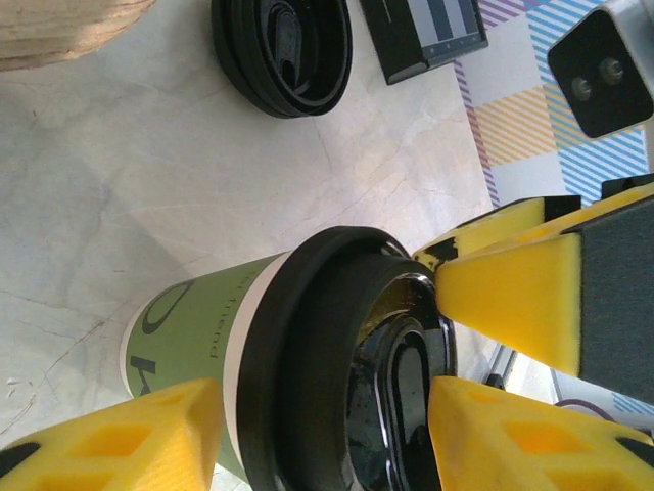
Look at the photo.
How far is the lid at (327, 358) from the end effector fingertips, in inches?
0.5 inches
